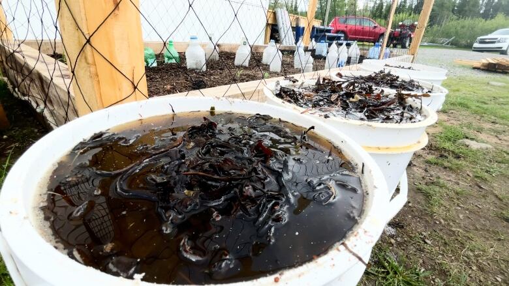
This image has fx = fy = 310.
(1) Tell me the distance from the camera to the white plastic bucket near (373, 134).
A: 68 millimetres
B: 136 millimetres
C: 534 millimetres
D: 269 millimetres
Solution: C
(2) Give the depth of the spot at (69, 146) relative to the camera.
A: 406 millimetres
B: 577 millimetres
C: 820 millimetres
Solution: A
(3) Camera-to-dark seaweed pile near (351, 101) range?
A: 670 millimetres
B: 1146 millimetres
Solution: A
